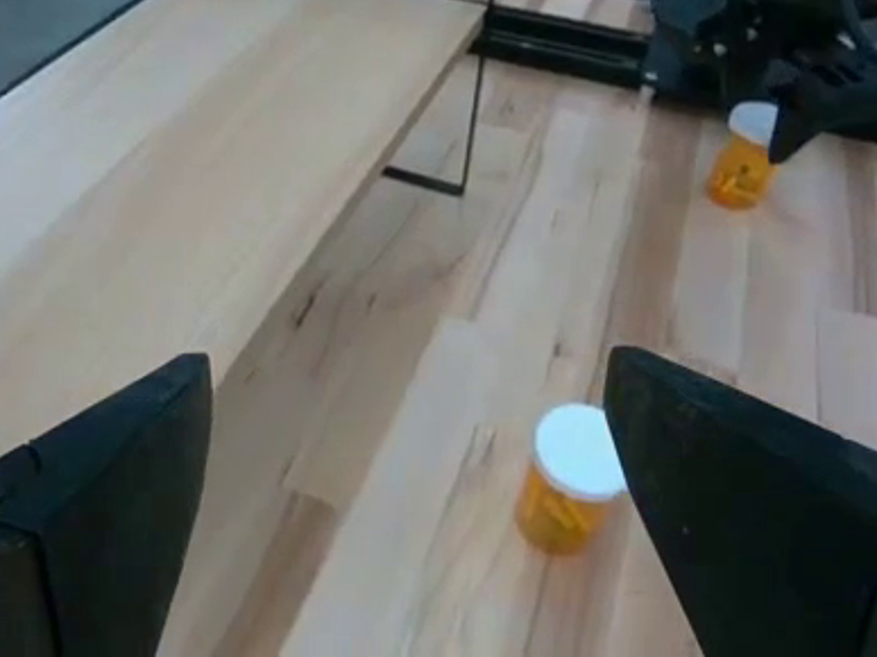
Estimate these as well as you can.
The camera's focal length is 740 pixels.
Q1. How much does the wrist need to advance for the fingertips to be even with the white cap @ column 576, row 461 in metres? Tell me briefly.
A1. Approximately 0.171m.

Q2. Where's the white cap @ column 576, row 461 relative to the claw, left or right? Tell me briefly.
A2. Right for the white cap @ column 576, row 461.

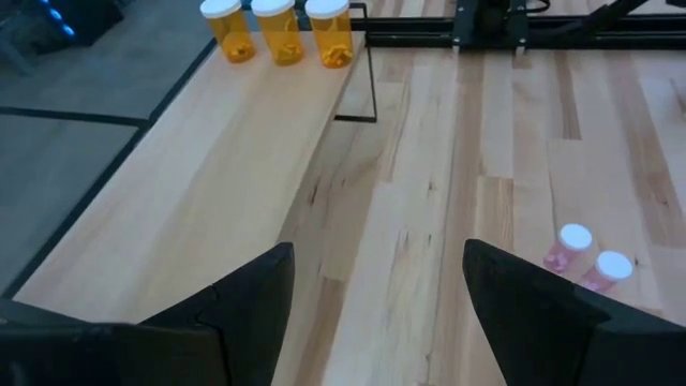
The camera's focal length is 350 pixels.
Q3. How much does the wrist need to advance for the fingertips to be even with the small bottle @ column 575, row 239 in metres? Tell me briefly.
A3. Approximately 0.194m.

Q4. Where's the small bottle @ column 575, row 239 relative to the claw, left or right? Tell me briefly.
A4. Right for the small bottle @ column 575, row 239.

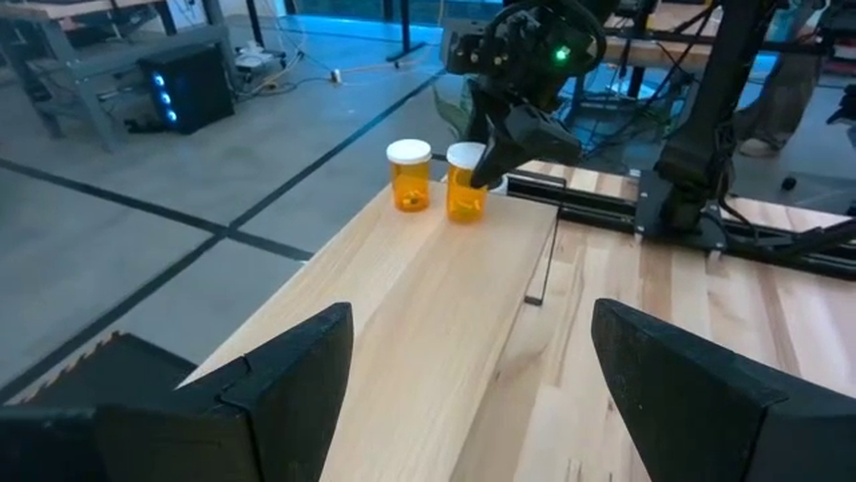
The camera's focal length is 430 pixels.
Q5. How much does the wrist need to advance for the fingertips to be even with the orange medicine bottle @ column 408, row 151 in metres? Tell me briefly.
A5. Approximately 0.346m.

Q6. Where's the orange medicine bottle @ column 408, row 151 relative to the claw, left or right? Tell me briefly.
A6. Left for the orange medicine bottle @ column 408, row 151.

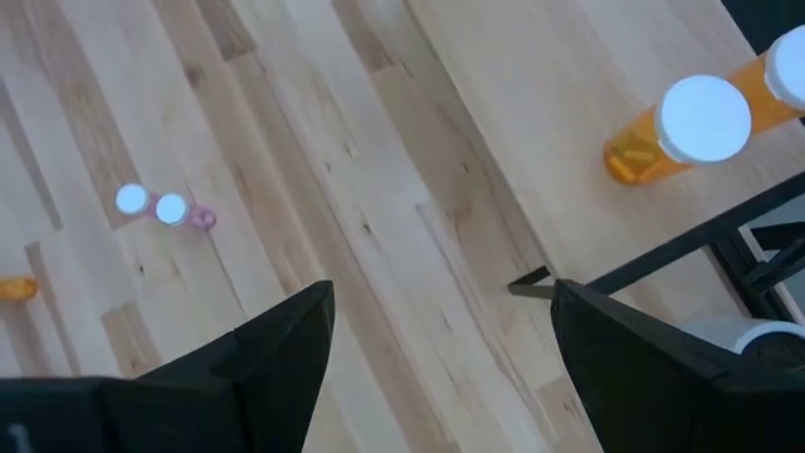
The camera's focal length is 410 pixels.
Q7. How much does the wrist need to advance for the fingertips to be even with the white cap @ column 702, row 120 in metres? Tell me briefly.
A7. Approximately 0.112m.

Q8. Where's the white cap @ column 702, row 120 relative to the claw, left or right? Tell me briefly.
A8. Right for the white cap @ column 702, row 120.

